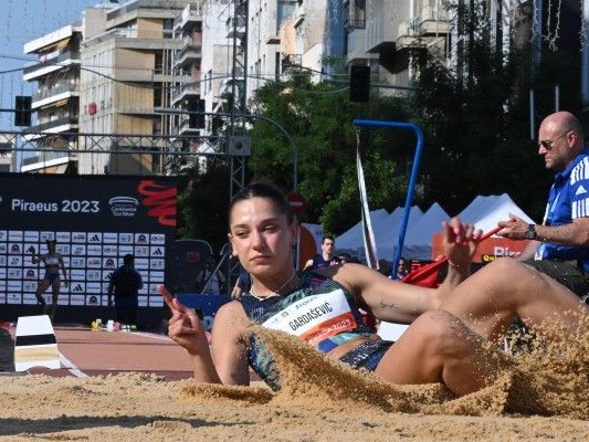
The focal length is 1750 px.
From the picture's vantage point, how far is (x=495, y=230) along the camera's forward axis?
8025 millimetres

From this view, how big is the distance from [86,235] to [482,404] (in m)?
31.0

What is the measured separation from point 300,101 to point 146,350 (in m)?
49.3

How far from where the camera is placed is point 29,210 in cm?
3767

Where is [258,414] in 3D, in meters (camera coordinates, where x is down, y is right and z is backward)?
(0.71, -0.13, -6.44)

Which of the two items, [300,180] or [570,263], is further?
[300,180]

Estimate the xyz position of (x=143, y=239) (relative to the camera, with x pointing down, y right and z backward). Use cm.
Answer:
(39, -321, -3713)

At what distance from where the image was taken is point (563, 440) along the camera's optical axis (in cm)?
579

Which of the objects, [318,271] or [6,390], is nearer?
[318,271]

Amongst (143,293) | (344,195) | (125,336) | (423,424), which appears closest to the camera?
(423,424)

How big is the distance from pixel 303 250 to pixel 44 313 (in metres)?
17.9

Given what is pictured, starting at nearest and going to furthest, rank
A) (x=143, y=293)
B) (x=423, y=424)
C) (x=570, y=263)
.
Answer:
(x=423, y=424) → (x=570, y=263) → (x=143, y=293)

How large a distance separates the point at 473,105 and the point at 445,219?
1657 cm

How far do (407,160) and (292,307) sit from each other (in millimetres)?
46020

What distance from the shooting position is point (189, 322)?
6.98m

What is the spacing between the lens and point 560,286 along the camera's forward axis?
6800 mm

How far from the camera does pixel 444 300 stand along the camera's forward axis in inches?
271

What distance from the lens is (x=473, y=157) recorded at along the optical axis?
46.2 m

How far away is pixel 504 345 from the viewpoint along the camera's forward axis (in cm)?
712

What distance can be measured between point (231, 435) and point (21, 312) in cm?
3194

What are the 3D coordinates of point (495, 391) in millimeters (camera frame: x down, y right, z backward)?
(656, 773, -6697)

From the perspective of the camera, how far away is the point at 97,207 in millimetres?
37375

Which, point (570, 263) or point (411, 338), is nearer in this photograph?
point (411, 338)
